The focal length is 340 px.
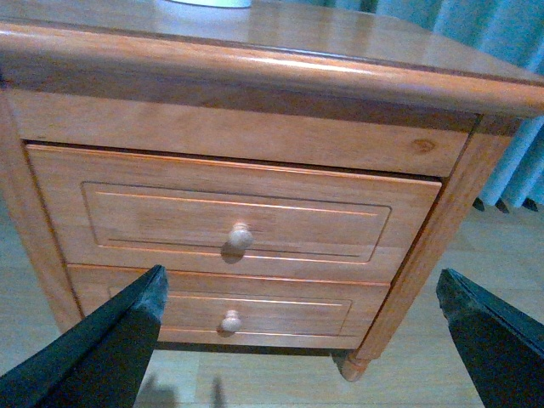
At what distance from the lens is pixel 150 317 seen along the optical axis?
8.9 centimetres

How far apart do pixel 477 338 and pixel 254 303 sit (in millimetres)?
344

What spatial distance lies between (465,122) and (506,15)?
0.762 meters

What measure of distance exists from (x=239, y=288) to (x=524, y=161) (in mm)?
1087

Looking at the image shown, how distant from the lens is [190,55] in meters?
0.222

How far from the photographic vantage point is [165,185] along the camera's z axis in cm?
30.4

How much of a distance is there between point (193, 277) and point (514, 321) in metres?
0.338

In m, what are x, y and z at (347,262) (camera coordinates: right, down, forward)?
(0.083, 0.059, 0.374)

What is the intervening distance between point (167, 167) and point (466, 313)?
0.255m

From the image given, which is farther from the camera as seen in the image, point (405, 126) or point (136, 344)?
point (405, 126)

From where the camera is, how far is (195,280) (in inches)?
15.03

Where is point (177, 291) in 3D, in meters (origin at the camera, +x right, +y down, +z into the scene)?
(-0.110, 0.097, 0.394)

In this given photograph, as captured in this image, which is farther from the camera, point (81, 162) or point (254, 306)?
point (254, 306)

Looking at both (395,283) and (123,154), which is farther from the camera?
(395,283)

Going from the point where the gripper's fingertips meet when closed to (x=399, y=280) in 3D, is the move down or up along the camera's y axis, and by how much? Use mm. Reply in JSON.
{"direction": "down", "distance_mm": 61}

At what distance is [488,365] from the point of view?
8.2cm

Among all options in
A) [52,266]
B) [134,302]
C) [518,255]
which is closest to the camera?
[134,302]

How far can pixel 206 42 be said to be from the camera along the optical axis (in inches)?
8.94

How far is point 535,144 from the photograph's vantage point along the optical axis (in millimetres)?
1010

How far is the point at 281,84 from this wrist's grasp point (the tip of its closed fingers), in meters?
0.174

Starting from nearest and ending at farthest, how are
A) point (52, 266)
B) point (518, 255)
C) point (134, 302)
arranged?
point (134, 302)
point (52, 266)
point (518, 255)

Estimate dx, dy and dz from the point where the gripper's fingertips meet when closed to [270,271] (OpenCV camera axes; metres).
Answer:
(-0.010, 0.048, 0.277)

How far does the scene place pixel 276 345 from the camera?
48.2 centimetres

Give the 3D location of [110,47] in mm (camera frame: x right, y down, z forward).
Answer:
(-104, -104, 217)

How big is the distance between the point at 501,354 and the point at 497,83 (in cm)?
24.2

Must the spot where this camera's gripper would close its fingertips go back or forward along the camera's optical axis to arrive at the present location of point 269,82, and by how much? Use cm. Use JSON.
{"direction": "forward", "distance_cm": 13.4}

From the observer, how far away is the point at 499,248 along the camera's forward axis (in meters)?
0.923
